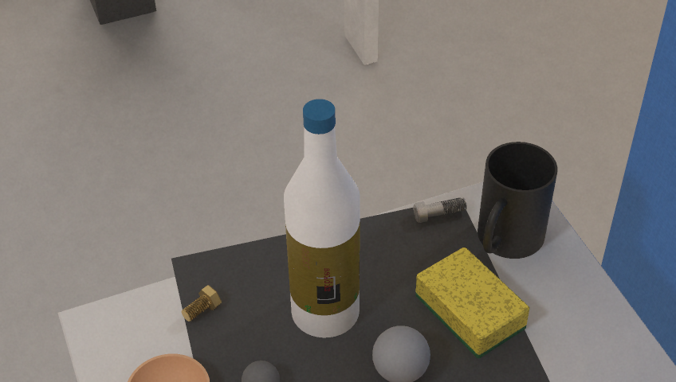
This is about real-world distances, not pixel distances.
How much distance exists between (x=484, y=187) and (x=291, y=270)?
0.815 ft

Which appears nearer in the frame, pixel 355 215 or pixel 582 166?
pixel 355 215

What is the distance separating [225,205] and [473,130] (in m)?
0.622

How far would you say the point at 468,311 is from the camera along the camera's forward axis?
3.858 ft

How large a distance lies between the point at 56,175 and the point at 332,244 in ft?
5.149

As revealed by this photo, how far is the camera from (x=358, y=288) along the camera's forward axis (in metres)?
1.182

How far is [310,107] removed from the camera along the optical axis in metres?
1.012

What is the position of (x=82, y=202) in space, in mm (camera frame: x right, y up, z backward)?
(-573, -26, -2460)

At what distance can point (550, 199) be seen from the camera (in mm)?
1229

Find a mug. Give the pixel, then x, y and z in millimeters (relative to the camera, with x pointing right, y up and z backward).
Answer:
(513,208), at (195, -20, -1216)

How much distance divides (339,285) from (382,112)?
1.548 m

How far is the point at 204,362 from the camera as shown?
3.869 ft

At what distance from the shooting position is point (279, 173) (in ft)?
8.254

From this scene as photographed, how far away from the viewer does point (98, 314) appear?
48.28 inches

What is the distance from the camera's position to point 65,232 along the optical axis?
239.7 centimetres

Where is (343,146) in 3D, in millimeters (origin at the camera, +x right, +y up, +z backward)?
(14, 104, -2576)

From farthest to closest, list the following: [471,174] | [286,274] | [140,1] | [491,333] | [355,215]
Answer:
[140,1]
[471,174]
[286,274]
[491,333]
[355,215]

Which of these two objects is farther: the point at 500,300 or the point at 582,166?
the point at 582,166
